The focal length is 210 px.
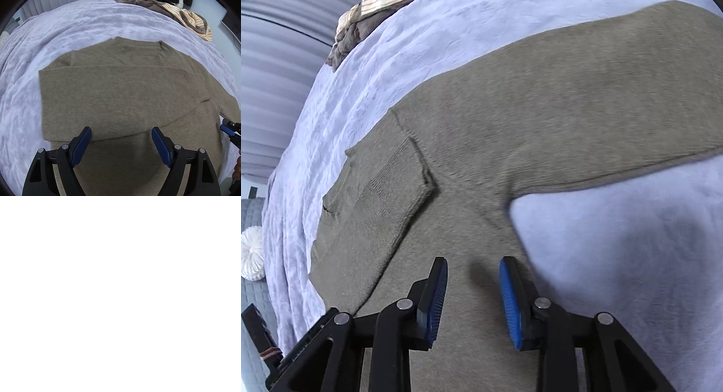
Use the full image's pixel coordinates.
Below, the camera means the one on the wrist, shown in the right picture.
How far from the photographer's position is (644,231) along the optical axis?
8.3cm

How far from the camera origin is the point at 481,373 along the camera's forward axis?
121mm

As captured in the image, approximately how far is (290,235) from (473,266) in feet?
2.701

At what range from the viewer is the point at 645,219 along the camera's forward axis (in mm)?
83

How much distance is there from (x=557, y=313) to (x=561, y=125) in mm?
102

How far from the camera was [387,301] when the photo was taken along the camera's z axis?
7.05 inches

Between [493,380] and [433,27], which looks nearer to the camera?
[493,380]

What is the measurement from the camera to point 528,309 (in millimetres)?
72

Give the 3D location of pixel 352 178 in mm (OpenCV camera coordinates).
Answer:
(-175, -26, 251)

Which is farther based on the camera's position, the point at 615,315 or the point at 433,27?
the point at 433,27

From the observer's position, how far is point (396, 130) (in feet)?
0.672

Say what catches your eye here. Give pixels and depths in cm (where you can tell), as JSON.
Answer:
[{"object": "sweater", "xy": [547, 112], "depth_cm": 12.5}, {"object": "round white cushion", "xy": [250, 252]}]

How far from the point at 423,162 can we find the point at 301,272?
625mm

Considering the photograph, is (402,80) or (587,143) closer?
(587,143)

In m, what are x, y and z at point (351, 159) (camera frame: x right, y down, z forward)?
(-0.183, -0.054, 0.259)

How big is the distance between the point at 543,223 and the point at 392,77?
0.244 metres

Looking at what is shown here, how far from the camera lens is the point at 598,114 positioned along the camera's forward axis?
105 millimetres

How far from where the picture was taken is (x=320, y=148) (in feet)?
1.162
